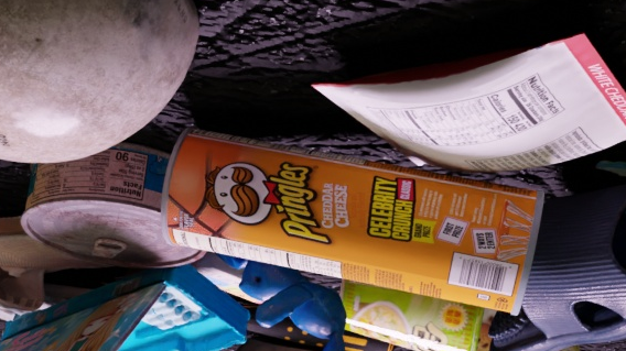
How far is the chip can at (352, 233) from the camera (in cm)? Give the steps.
Edge pixels: (164, 183), (533, 255)
True size across the view ≈ 22.6 cm
Size in pixels = sqrt((533 - 164)^2 + (255 - 183)^2) = 376 px
Focal length ≈ 1010 px
Distance from the camera = focal length * true size / size in pixels = 1010 * 22.6 / 376 = 60.7 cm
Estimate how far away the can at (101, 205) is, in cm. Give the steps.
Edge pixels: (34, 167), (201, 256)
True size across the view ≈ 13.3 cm
Size in pixels = sqrt((201 - 34)^2 + (256 - 167)^2) = 189 px
Distance from the camera = focal length * true size / size in pixels = 1010 * 13.3 / 189 = 71.1 cm
